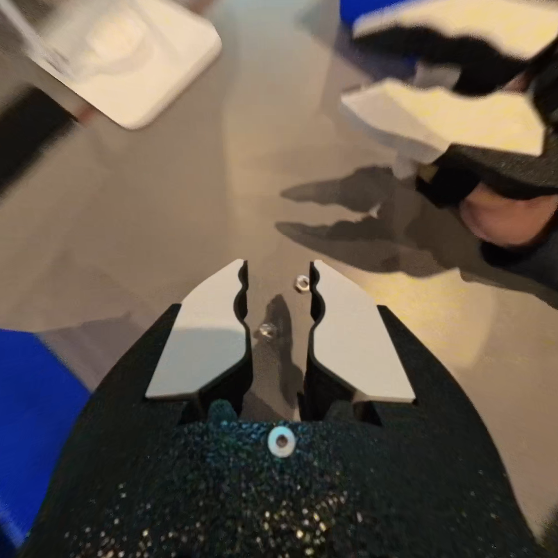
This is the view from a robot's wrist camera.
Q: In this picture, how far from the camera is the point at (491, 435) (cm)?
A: 17.3
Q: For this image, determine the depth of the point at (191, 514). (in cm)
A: 4.0
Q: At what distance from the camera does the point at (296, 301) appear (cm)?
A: 21.1
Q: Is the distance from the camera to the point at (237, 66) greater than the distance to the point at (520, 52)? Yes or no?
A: yes
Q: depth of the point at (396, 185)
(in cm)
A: 22.8
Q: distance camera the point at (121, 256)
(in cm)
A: 23.7
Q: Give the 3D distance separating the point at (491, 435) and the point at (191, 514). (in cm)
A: 23.1
